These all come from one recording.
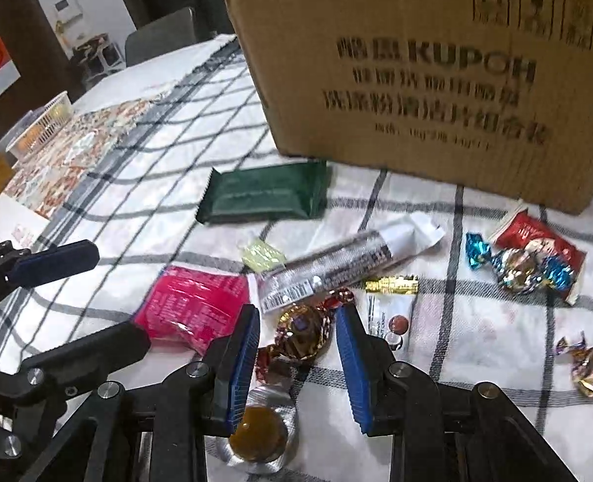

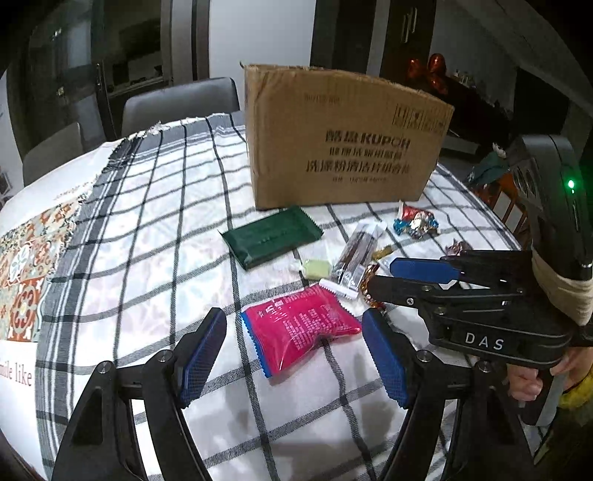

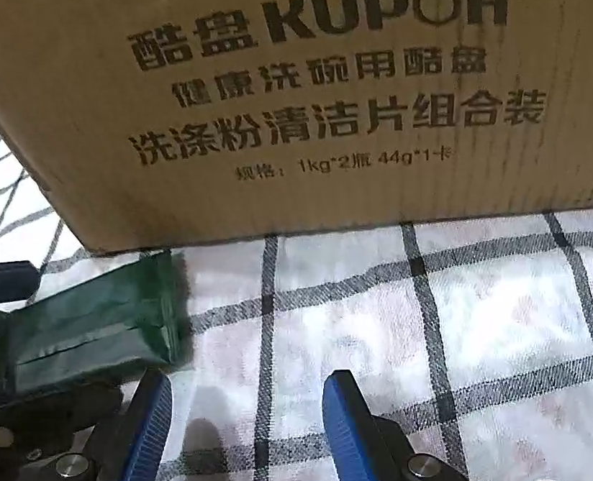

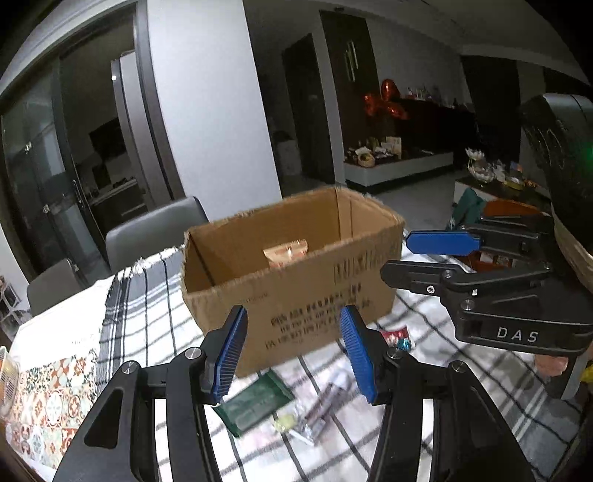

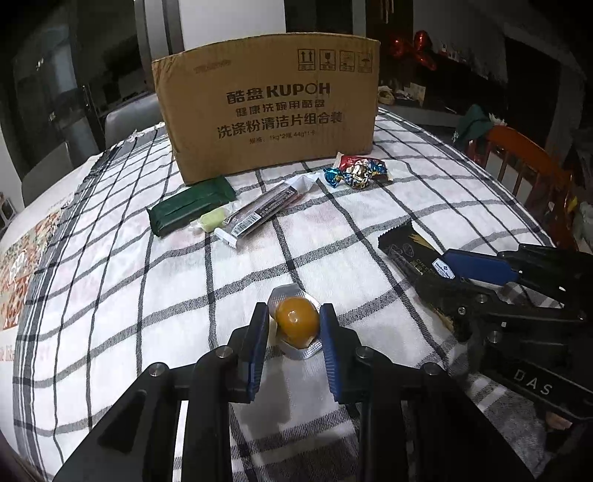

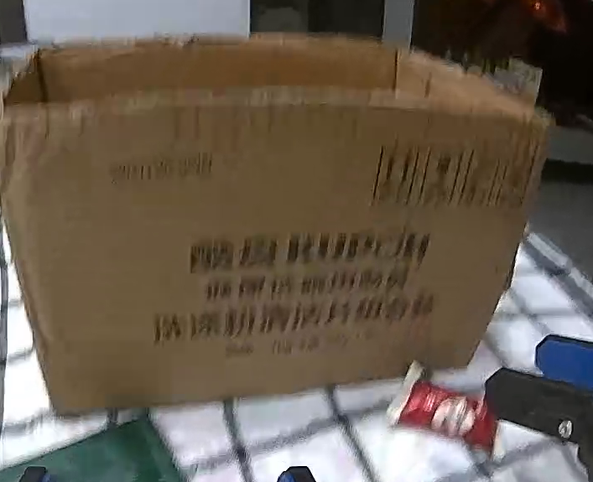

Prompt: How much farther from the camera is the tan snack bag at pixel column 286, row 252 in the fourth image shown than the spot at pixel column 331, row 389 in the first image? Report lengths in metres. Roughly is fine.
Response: 0.21 m

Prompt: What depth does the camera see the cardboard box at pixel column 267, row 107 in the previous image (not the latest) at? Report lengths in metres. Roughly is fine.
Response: 0.19 m

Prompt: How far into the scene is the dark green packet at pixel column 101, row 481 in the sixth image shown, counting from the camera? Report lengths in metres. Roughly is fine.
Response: 0.19 m

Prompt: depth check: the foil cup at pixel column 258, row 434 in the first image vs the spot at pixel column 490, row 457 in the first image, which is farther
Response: the foil cup at pixel column 258, row 434 in the first image

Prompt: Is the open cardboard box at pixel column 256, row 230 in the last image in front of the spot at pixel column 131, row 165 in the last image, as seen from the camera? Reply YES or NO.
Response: NO

